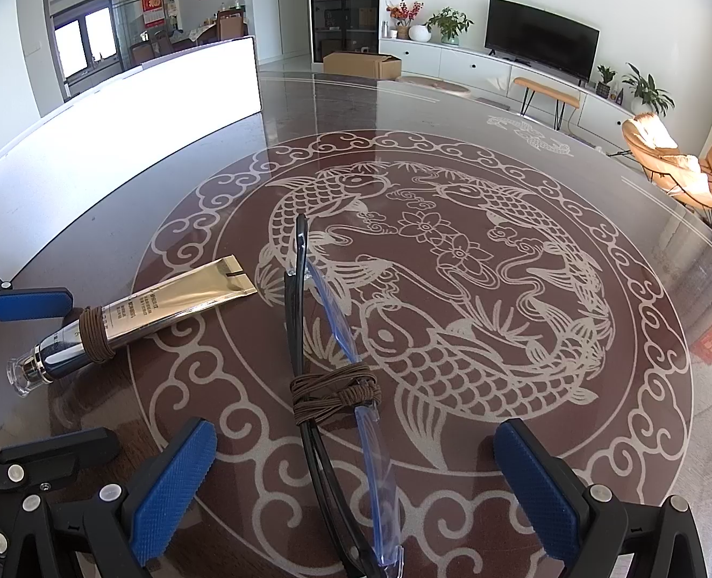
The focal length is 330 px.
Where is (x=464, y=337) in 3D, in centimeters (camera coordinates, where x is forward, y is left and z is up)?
(11.2, -3.8, -1.7)

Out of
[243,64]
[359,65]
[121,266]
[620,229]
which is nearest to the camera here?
[121,266]

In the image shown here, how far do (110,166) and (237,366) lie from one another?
0.23 m

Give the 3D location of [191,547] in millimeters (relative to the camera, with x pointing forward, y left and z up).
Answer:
(62, 46, -70)

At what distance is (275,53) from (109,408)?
5175 mm

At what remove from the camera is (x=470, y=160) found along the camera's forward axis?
21.1 cm

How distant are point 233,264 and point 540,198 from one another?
0.599 feet

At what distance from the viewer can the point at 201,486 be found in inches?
2.97

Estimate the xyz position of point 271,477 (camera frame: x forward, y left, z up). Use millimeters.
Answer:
(79, 24, -52)

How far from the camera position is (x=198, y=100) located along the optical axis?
243mm

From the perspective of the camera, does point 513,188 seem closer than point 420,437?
No

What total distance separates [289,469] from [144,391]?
6.0 centimetres

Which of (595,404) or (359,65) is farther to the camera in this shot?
(359,65)

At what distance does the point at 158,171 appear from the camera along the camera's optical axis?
215 millimetres

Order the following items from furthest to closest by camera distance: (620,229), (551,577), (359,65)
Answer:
(359,65) > (620,229) > (551,577)

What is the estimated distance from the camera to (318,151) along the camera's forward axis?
0.702ft

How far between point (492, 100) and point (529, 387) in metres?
2.81

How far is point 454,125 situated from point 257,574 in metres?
0.32

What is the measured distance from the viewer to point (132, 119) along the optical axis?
205 mm

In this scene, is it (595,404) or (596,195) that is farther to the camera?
(596,195)

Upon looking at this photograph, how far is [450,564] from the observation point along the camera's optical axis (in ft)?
0.20

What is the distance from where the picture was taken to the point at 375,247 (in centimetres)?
14.3

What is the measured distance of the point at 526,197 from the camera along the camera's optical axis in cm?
18.1
